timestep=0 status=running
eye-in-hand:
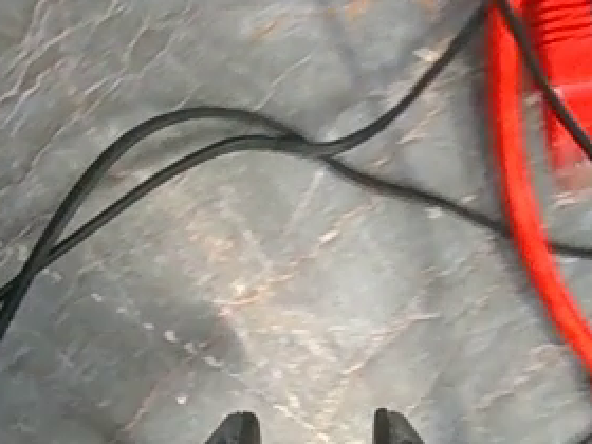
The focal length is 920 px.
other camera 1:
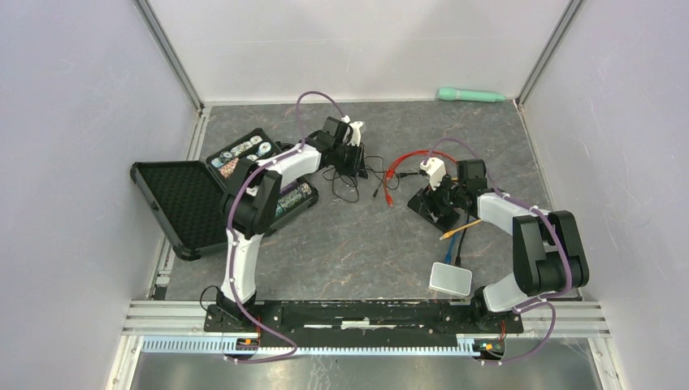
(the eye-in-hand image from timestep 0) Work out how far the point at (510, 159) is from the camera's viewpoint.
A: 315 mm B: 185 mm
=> B: 185 mm
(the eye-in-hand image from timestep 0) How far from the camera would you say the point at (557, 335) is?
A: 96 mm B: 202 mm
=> B: 202 mm
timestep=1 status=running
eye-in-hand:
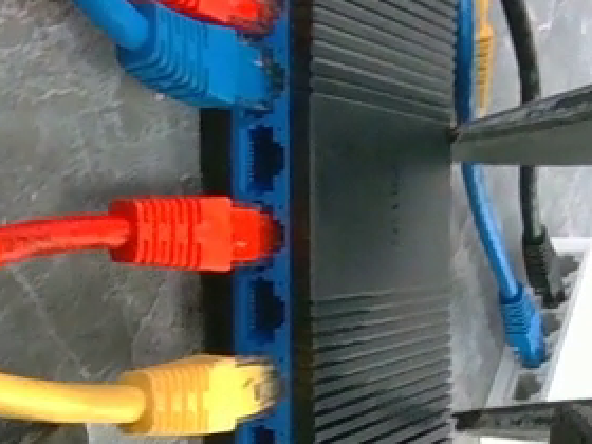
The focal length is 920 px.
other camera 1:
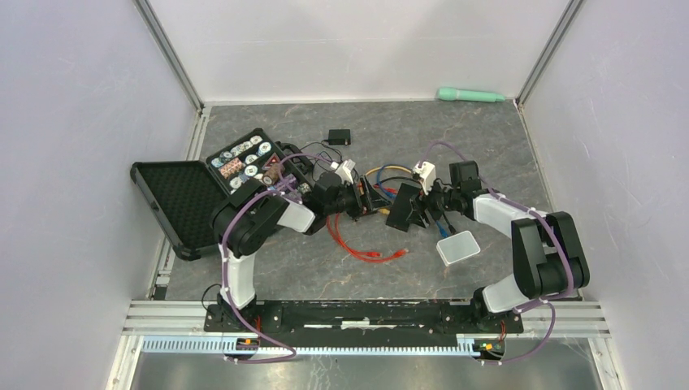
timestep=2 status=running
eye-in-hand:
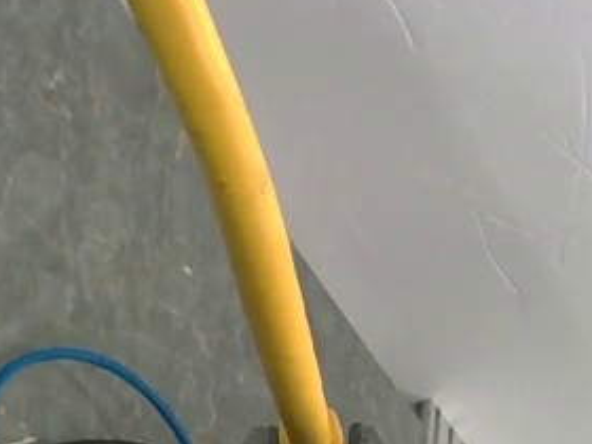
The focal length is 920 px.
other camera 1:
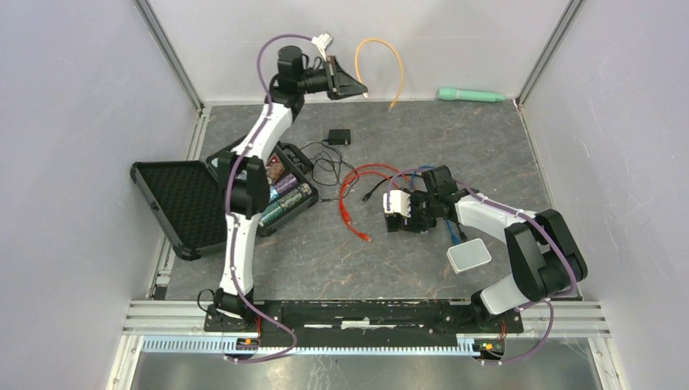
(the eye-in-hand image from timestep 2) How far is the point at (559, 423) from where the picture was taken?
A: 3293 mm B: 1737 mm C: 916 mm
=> C: 916 mm
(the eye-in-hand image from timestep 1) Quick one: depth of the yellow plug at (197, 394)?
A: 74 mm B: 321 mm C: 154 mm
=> C: 154 mm
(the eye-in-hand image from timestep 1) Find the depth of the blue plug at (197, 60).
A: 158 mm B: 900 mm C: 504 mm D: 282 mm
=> A: 158 mm
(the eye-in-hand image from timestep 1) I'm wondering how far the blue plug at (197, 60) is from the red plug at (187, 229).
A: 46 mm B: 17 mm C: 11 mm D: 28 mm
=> D: 28 mm
